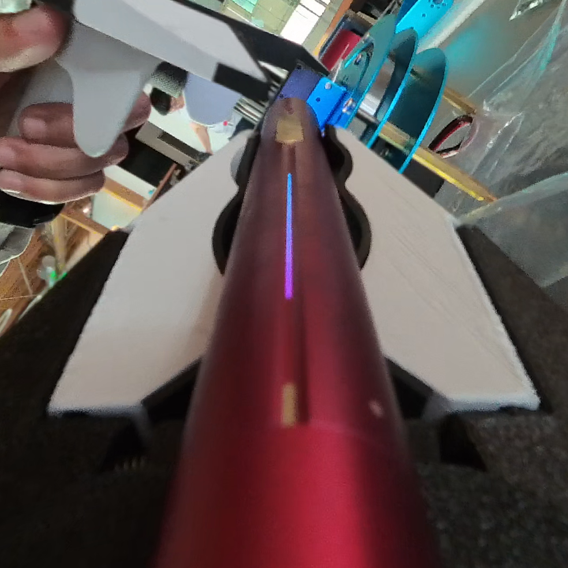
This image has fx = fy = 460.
nearest pick (point 365,222, point 4,171): point 365,222
nearest pick (point 366,167, point 235,258): point 235,258
nearest pick (point 366,554, point 373,308): point 366,554
point 228,317 depth estimate: 6 centimetres
Euclidean point 373,308–point 366,167: 4 centimetres
